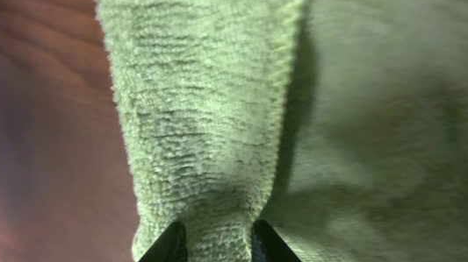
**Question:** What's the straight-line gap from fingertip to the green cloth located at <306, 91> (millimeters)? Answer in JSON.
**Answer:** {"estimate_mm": 58}

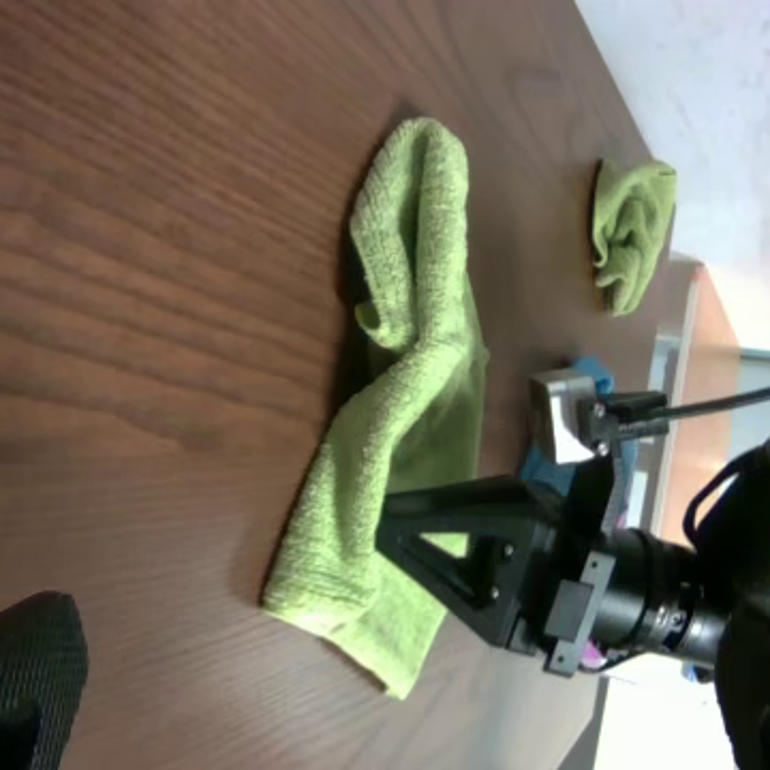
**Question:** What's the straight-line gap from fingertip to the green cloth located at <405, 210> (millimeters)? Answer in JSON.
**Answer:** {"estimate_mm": 270}

